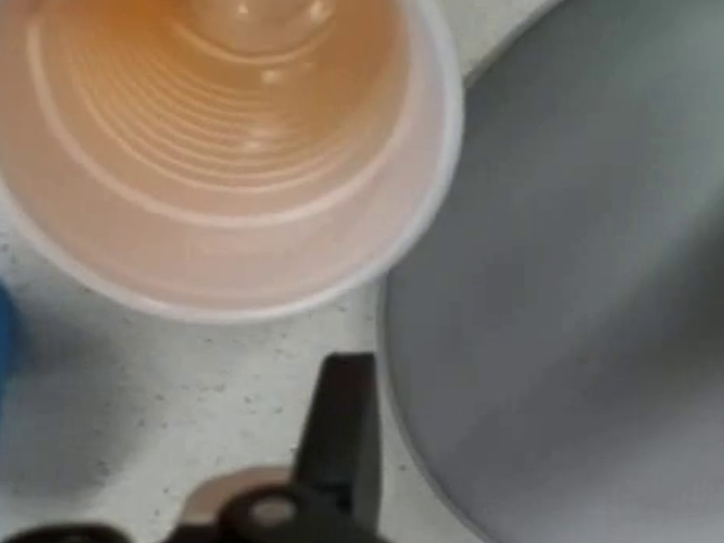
What's the distance from my viewpoint to the grey plate @ <650, 262>?
Options: 54 mm | 194 mm | 103 mm | 368 mm
368 mm
How much farther into the scene does the point at <611, 239> lie than the point at <358, 14>?
Options: 16 mm | 56 mm | 30 mm | 104 mm
56 mm
distance from camera to the point at <281, 118>?
Options: 188 mm | 74 mm | 301 mm | 118 mm
301 mm
